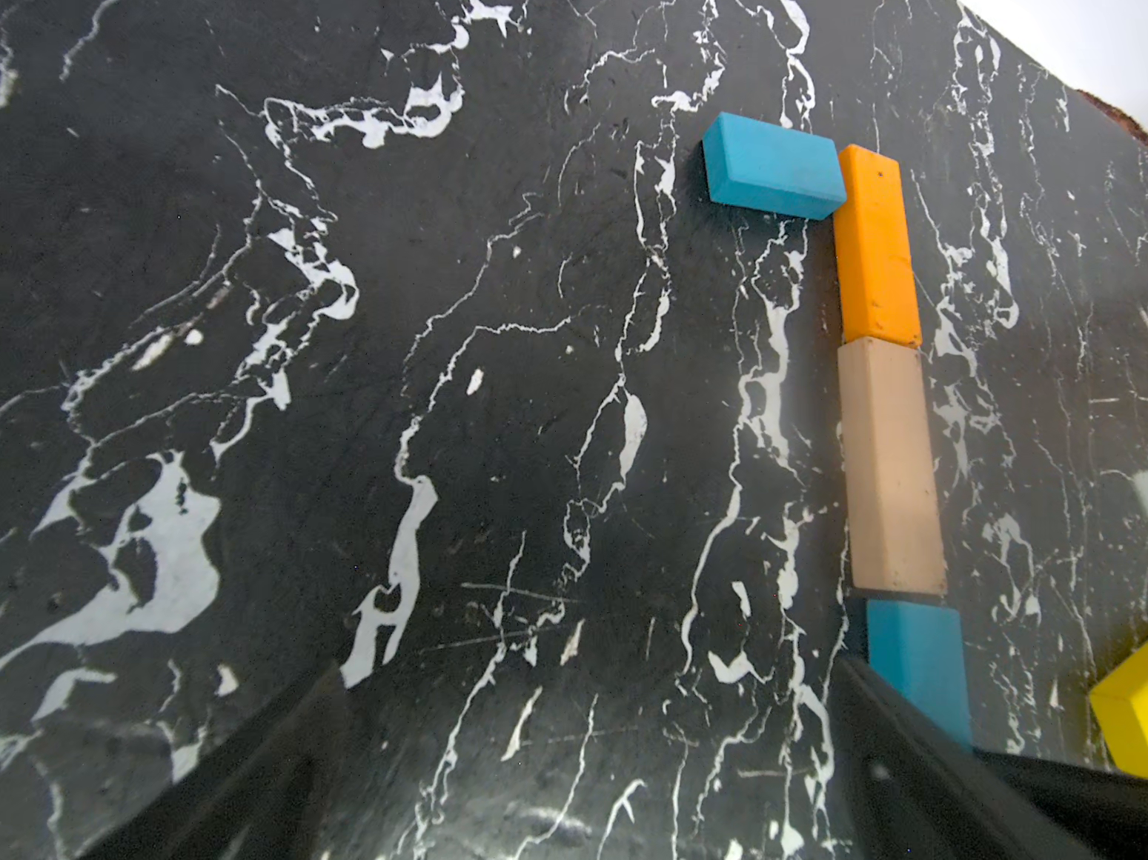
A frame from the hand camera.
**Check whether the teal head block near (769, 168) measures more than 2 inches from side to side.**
no

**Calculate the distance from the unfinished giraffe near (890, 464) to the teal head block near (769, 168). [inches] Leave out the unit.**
4.7

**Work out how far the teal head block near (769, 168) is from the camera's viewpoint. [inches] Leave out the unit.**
7.9

